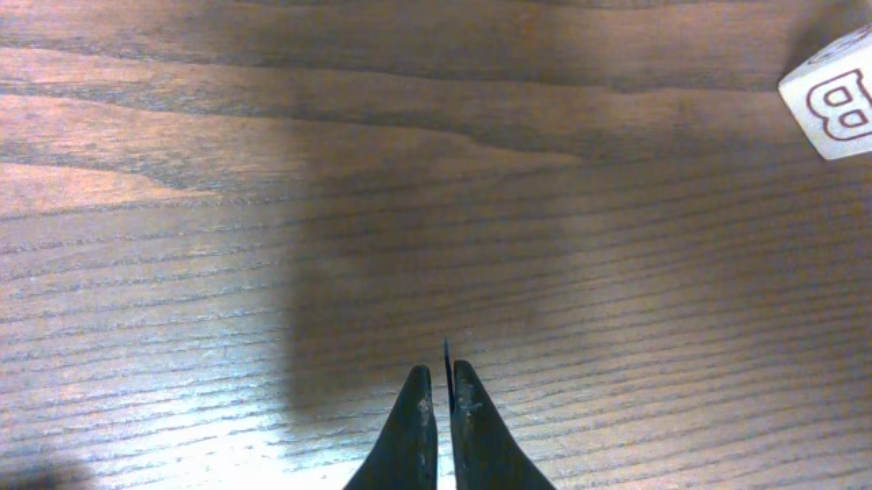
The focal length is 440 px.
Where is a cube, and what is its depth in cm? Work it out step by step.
Position in the image: (824, 89)
Edge pixels: (825, 48), (825, 158)
Size in the image = 158 − 48 = 110 px
Real size ≈ 3.3 cm
Distance = focal length × real size ÷ size in the image = 440 × 3.3 ÷ 110 = 13.2 cm
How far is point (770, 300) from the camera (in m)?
0.136
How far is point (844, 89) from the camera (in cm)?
12.3
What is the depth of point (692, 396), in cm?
13.1
